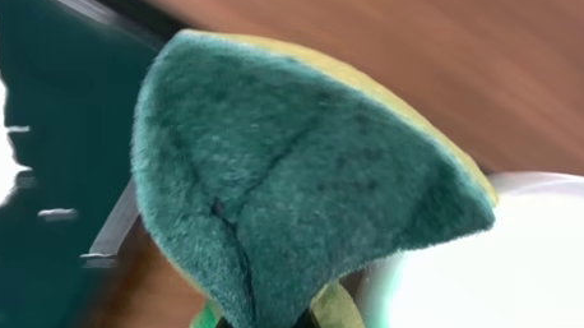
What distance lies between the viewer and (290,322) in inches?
3.07

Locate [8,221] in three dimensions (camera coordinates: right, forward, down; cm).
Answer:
(-15.3, 21.3, 3.1)

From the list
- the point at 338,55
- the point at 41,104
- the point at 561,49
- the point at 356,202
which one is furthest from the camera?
the point at 561,49

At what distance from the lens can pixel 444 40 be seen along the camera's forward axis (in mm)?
345

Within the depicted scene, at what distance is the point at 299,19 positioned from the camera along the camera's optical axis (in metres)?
0.303

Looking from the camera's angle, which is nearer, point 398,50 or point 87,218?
point 87,218

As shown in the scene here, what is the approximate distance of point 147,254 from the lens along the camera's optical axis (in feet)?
0.774

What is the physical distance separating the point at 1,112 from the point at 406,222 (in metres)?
0.236

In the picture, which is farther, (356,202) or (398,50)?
(398,50)

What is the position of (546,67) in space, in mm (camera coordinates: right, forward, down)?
(226, 380, -86)

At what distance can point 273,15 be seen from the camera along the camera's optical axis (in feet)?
0.972

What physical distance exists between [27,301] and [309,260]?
20.0 cm

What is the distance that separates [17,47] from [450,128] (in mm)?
302

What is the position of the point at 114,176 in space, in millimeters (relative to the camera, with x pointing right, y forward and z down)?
(-104, 236, 7)

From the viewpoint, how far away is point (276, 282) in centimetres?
8.1

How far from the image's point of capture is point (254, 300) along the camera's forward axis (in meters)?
0.080

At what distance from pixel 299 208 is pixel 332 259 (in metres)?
0.012

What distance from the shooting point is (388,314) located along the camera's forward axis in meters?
0.253

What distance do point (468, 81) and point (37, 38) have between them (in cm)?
31.4

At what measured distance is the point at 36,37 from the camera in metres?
0.236

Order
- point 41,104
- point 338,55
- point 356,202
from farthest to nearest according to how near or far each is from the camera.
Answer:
point 338,55
point 41,104
point 356,202

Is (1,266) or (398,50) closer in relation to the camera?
(1,266)

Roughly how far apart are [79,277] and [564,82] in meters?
0.419
